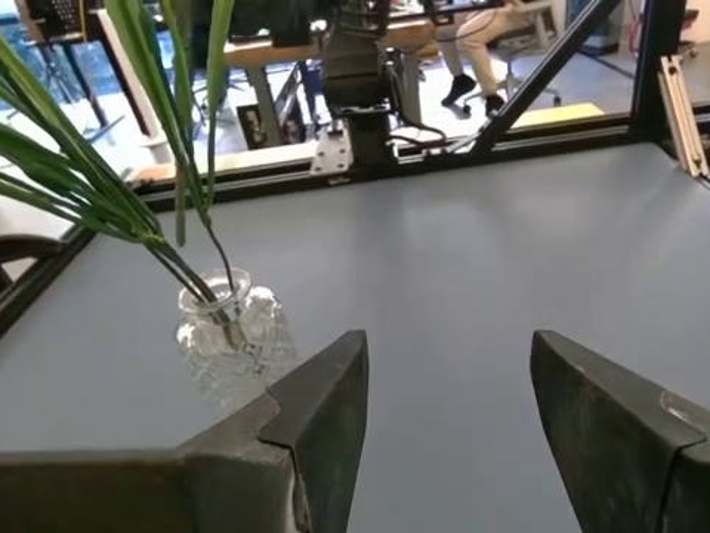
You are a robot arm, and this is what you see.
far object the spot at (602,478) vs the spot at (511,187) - the spot at (511,187)
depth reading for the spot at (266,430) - 6 cm
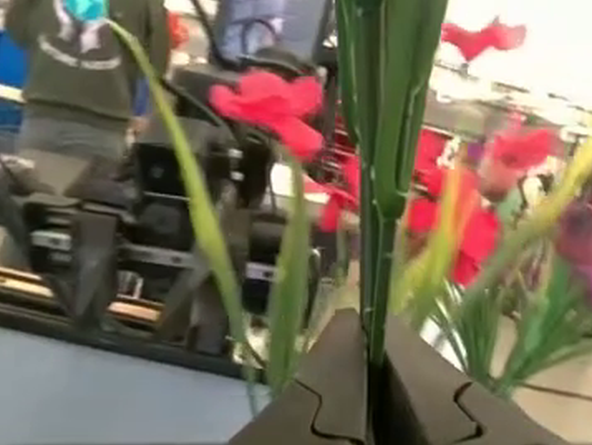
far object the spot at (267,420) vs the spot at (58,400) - the spot at (58,400)
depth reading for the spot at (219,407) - 57 cm
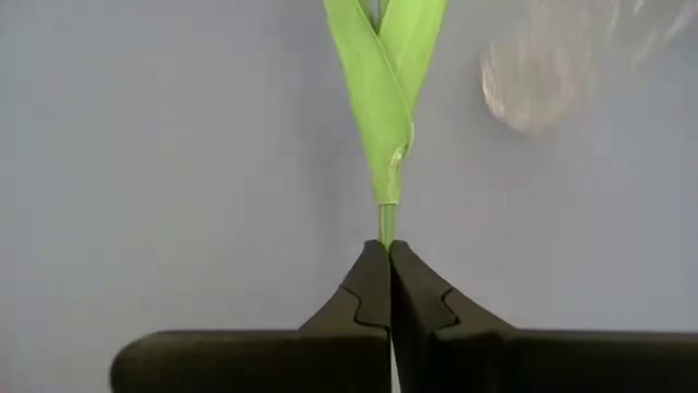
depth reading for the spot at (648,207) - 20 cm
